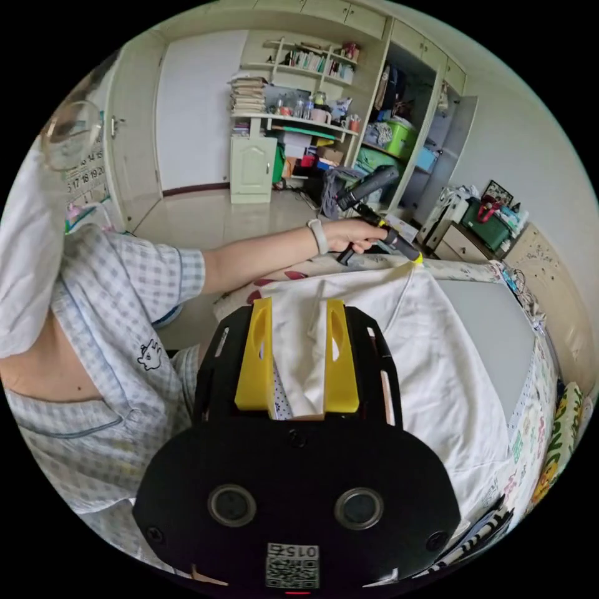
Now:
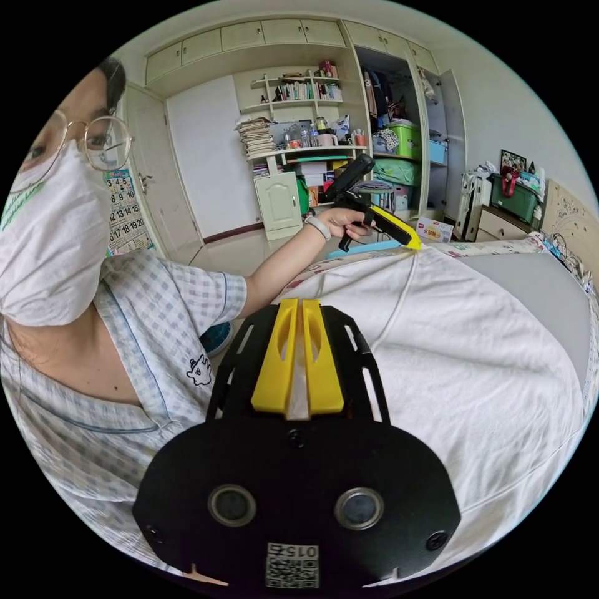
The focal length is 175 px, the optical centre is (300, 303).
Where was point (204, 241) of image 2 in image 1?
[163, 193]
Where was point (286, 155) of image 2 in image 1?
[273, 120]
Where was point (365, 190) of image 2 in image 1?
[343, 176]
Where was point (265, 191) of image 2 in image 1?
[240, 152]
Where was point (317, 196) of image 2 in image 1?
[292, 168]
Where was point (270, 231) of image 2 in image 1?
[235, 194]
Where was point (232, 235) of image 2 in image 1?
[194, 191]
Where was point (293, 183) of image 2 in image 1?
[272, 150]
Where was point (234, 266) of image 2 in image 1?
[192, 229]
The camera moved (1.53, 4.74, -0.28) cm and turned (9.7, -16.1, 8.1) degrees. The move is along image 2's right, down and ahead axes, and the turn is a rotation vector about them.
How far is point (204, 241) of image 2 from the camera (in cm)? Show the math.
Match in image 1: (163, 193)
Lens distortion: too large to triangulate
Depth ≈ 244.3 cm
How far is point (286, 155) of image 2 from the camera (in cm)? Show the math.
Match in image 1: (273, 120)
Lens distortion: too large to triangulate
Depth ≈ 154.8 cm
